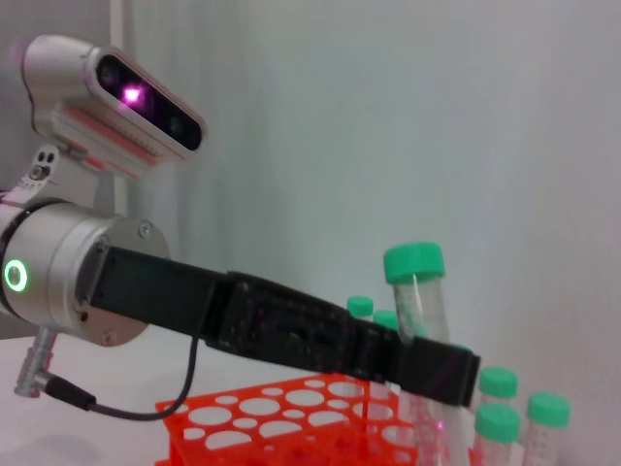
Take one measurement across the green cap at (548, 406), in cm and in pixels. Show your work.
Physical size ~ 1.8 cm
Edges: (546, 425), (551, 393)
Apparent size = sqrt((551 - 546)**2 + (425 - 393)**2) = 32 px
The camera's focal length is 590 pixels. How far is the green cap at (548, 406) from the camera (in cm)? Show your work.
Depth = focal length * physical size / apparent size = 590 * 1.8 / 32 = 33.2 cm
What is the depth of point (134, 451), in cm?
47.3
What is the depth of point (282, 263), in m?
0.864
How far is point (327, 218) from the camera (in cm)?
76.3
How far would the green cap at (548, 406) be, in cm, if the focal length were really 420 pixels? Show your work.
Depth = focal length * physical size / apparent size = 420 * 1.8 / 32 = 23.6 cm
